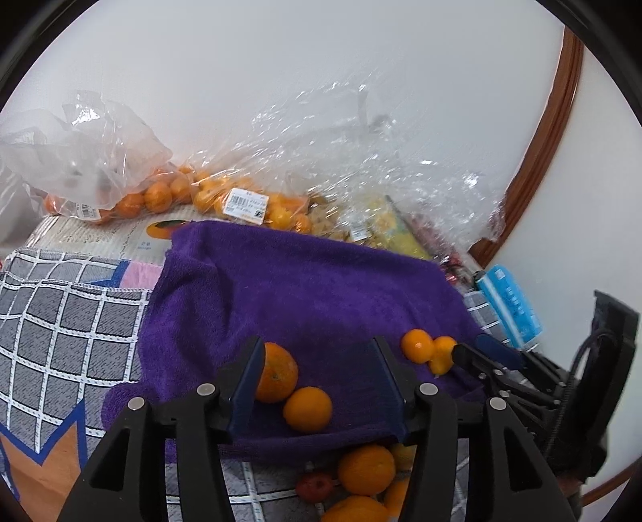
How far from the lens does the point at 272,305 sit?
0.738 ft

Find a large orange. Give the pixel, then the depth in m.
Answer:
[277,378], 0.147 m

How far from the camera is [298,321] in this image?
22.3 centimetres

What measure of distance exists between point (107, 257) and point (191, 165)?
18.1 cm

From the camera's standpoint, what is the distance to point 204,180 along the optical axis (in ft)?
0.94

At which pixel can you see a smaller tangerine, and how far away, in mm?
[308,408], 141 mm

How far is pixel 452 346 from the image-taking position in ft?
0.74

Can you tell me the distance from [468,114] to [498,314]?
39.5cm

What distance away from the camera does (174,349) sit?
0.13 m

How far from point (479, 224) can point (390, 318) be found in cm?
36.8

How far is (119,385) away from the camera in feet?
0.32

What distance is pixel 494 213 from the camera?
0.42 metres

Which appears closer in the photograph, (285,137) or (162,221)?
(162,221)

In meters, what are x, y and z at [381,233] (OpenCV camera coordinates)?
(0.095, -0.067, 0.348)

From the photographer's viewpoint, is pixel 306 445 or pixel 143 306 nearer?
pixel 306 445

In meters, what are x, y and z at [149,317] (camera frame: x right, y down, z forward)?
(-0.116, 0.027, 0.142)

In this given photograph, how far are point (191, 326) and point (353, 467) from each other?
0.478 ft

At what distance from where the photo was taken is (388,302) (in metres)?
0.29
